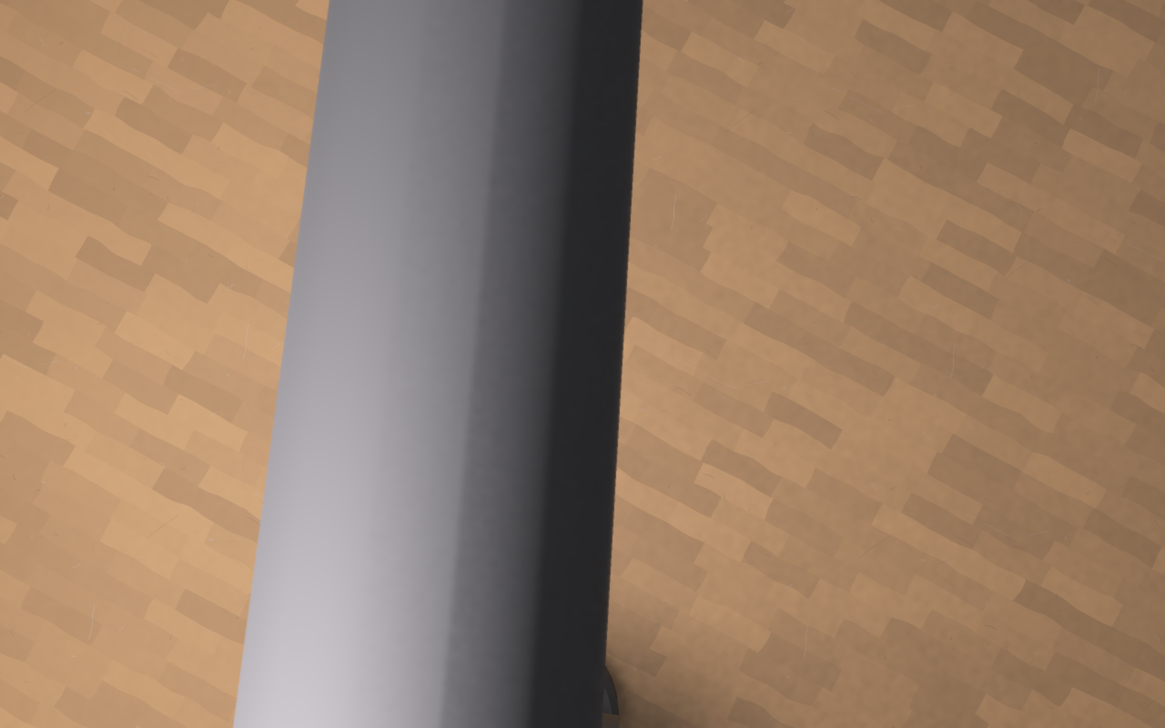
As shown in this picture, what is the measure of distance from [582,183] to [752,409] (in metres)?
0.558

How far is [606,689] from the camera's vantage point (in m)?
0.715

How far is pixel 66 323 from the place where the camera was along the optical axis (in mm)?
759

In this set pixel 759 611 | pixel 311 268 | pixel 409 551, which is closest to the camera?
pixel 409 551

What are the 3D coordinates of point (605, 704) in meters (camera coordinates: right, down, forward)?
(0.013, 0.185, 0.714)

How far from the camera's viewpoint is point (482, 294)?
0.642 ft

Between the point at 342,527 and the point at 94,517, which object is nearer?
the point at 342,527

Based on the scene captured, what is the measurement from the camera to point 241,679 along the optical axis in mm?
194

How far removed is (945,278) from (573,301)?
0.596m

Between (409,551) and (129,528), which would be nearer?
(409,551)

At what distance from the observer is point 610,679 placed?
0.727 m

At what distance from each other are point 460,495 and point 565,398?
24 millimetres

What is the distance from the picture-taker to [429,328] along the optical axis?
0.194 metres

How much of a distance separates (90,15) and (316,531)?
2.192ft

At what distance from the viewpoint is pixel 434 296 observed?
0.641 ft

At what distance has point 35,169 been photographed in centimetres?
76.3

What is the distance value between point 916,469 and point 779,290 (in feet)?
0.423

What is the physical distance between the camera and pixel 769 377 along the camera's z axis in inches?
29.82

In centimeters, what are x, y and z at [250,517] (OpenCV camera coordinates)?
(-19.0, 8.8, 75.4)

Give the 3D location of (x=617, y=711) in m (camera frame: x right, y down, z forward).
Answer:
(0.019, 0.189, 0.717)

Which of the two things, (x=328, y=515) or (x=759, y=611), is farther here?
(x=759, y=611)

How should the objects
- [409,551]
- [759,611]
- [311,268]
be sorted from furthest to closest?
[759,611], [311,268], [409,551]

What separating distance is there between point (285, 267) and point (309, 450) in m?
0.585
